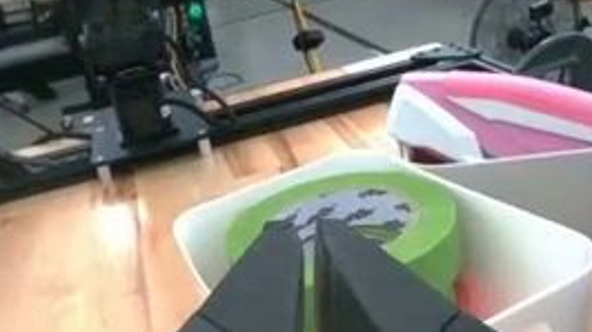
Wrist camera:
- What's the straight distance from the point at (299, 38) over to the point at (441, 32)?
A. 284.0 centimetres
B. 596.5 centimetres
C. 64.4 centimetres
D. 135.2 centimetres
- A
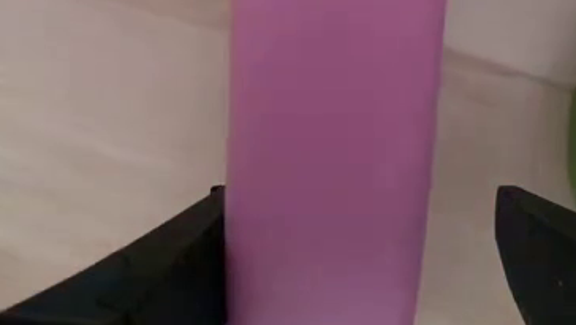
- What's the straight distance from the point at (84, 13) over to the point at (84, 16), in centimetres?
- 0.1 centimetres.
